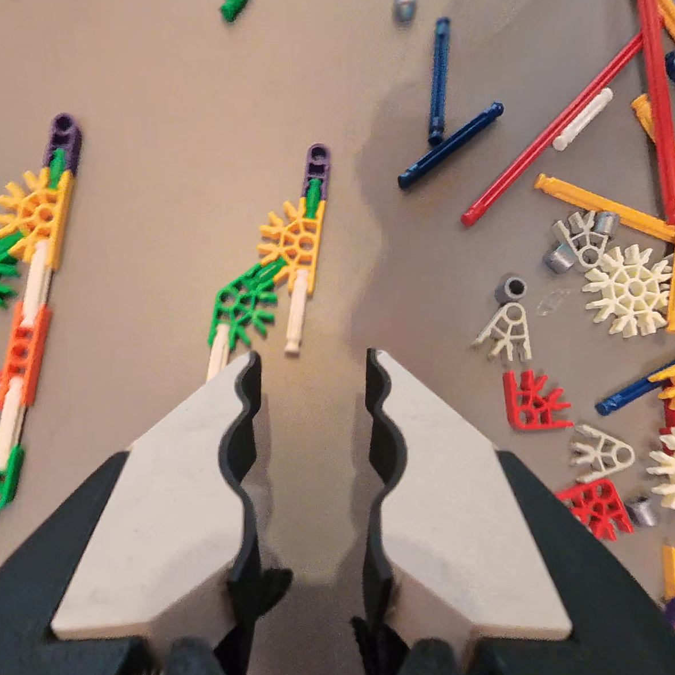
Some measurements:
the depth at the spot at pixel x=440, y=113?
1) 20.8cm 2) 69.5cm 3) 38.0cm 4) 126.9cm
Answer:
1
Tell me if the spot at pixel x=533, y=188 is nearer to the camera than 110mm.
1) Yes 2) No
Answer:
2
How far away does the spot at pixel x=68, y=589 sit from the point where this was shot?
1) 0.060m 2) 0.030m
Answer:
1
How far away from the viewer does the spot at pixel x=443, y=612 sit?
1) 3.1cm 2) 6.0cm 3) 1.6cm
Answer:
2
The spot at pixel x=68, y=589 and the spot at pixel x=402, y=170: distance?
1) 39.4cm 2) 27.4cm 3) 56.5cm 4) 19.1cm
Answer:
4
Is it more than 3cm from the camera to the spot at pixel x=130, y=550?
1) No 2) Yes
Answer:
2
